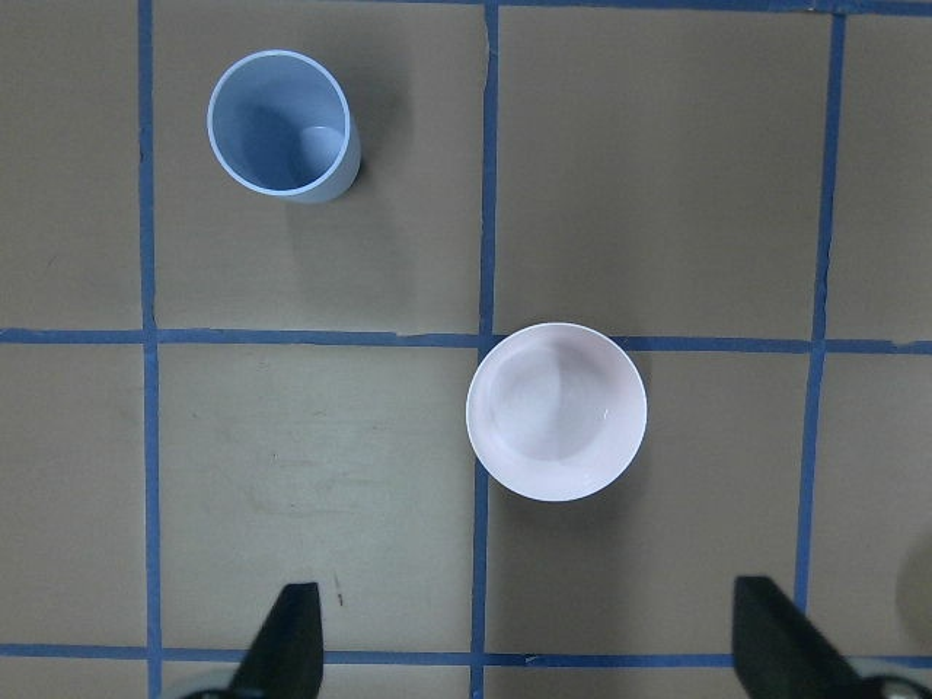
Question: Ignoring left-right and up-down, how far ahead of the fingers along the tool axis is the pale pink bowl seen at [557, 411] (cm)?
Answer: Roughly 33.4 cm.

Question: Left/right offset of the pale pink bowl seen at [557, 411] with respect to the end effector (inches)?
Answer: 1.9 in right.

